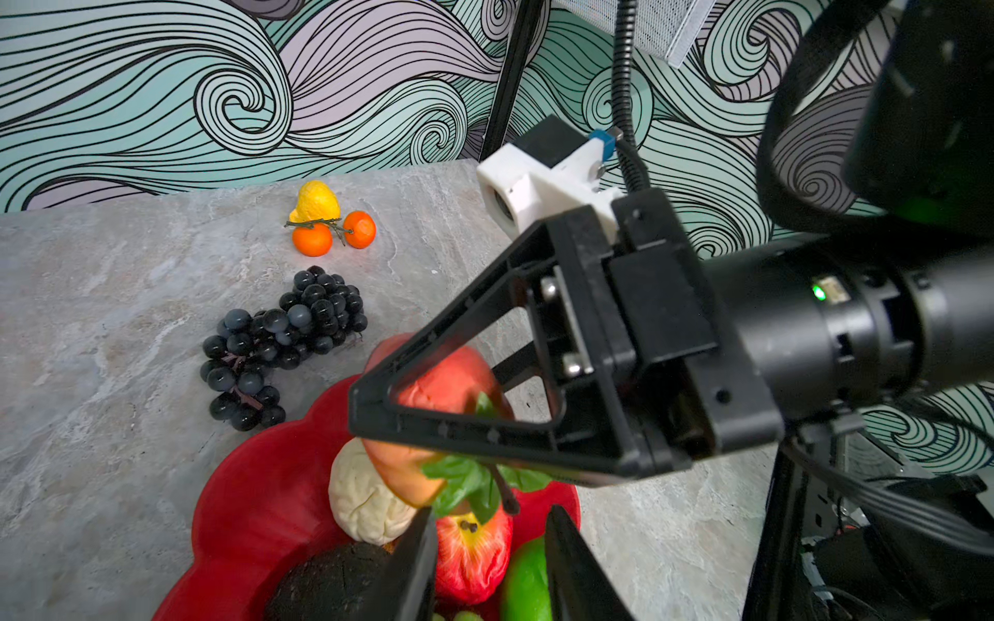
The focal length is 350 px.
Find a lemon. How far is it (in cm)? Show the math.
Location: (316, 197)
Opposite edges: (311, 181), (315, 220)
Span in pixels = sqrt((315 - 311)**2 + (220 - 181)**2) = 39 px
Physical span ~ 4.6 cm
Distance from the camera = focal length * physical span / span in pixels = 350 * 4.6 / 39 = 41.3 cm
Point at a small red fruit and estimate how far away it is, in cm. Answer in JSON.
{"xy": [474, 546], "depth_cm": 21.2}
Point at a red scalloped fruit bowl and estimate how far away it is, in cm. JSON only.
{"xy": [264, 522], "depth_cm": 22.3}
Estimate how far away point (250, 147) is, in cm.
48.9
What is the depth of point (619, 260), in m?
0.086
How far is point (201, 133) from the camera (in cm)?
44.1
